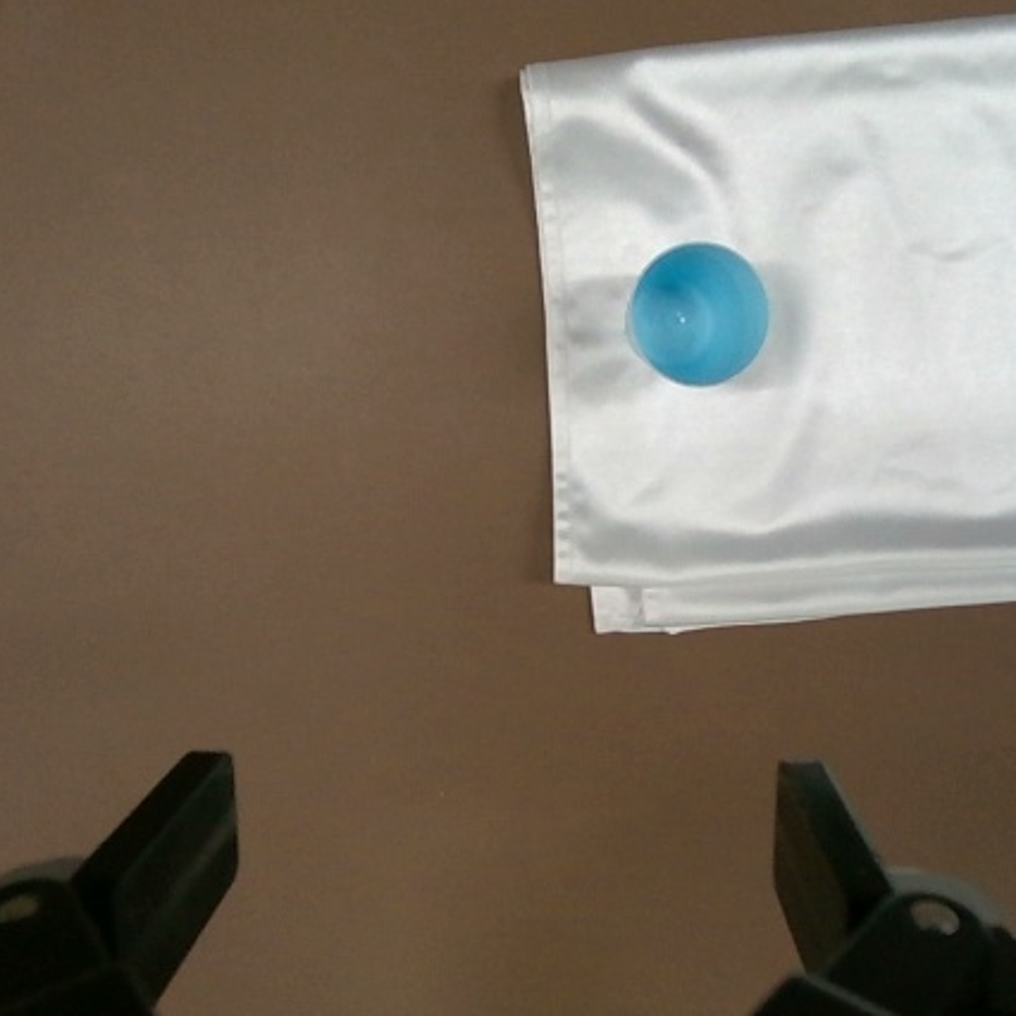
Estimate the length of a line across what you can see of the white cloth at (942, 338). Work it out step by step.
Physical span ≈ 35.0 cm
Endpoints: (915, 27), (966, 602)
Span in the image = √((966 - 915)² + (602 - 27)²) = 577 px
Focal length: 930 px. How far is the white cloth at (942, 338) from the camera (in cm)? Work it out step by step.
Depth = focal length × physical span / span in the image = 930 × 35.0 / 577 = 56.4 cm
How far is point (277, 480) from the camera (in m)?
0.583
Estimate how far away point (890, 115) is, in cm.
55.1
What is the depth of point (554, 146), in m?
0.547
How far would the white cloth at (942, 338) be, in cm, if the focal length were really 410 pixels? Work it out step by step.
Depth = focal length × physical span / span in the image = 410 × 35.0 / 577 = 24.9 cm
